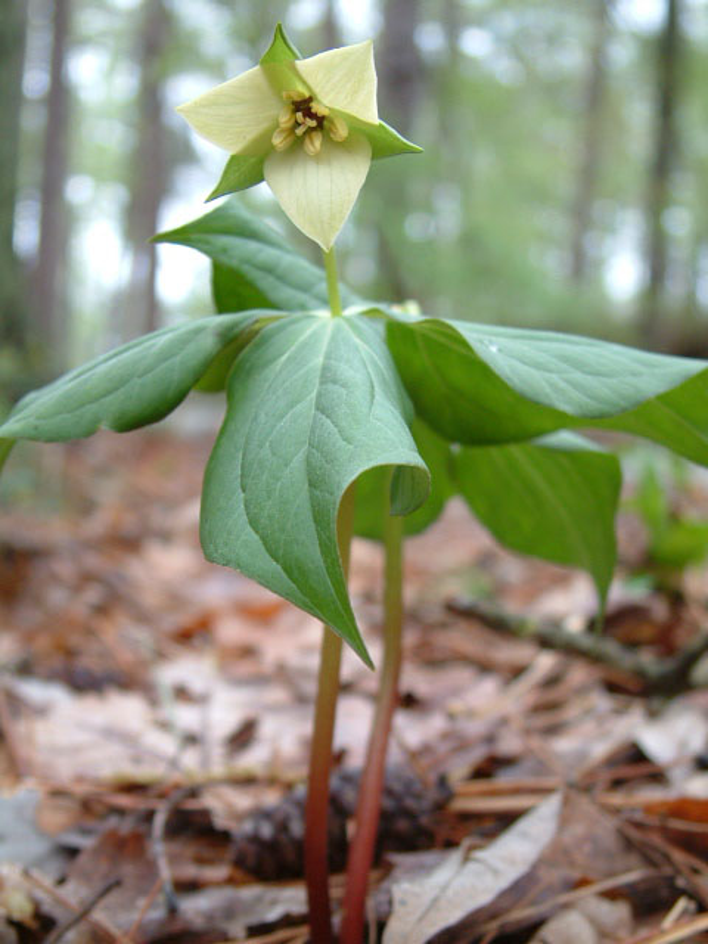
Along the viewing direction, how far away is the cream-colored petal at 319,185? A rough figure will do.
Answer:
About 37 cm.
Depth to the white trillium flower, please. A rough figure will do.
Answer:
About 37 cm.
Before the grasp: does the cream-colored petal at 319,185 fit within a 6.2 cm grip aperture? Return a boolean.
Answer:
True
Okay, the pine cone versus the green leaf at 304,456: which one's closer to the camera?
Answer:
The green leaf.
